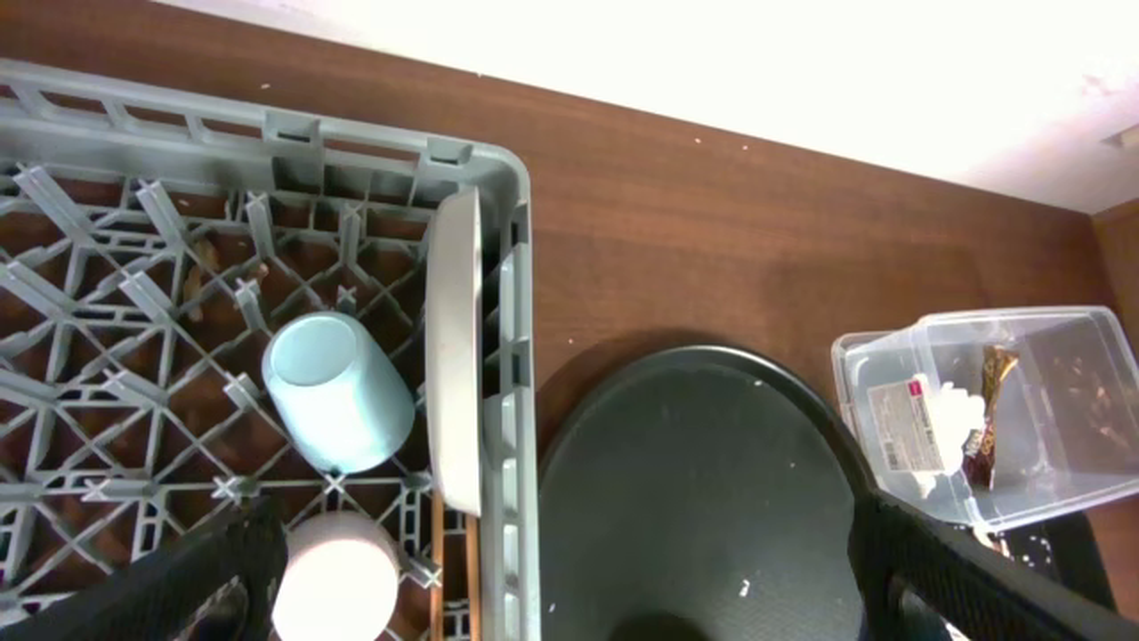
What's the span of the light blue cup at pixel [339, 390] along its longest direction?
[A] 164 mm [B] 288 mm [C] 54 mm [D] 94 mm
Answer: D
